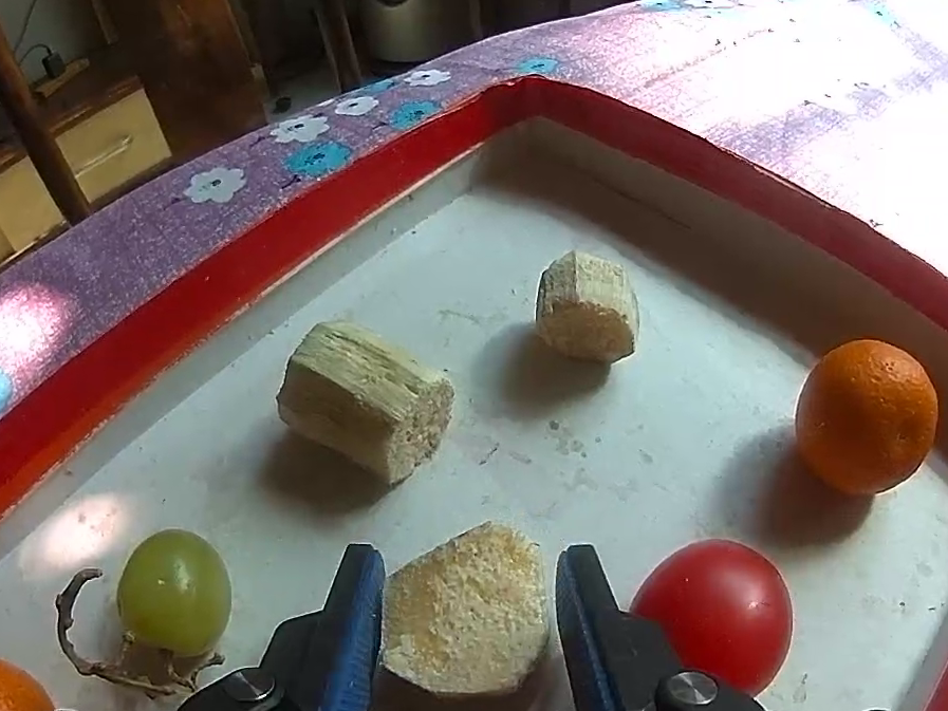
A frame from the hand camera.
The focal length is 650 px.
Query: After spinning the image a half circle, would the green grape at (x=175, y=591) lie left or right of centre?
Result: right
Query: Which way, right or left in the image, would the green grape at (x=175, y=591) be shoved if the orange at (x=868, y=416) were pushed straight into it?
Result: left
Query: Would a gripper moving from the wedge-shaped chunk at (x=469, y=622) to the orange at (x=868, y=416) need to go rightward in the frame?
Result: yes
